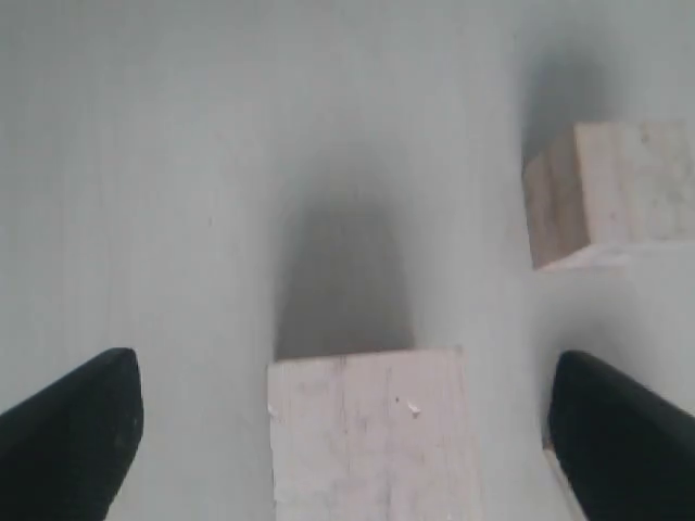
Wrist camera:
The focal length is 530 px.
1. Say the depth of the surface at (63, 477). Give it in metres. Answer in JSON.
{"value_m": 0.089}
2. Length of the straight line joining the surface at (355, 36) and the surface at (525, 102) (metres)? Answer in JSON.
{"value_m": 0.113}
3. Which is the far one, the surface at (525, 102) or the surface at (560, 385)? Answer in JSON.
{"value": "surface at (525, 102)"}
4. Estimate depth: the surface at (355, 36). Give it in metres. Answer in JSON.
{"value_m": 0.334}
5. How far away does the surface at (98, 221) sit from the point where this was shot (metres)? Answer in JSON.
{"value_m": 0.300}
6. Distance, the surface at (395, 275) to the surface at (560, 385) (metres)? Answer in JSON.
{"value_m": 0.189}
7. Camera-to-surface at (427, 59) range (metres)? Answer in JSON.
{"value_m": 0.335}
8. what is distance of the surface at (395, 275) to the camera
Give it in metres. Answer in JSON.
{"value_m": 0.303}
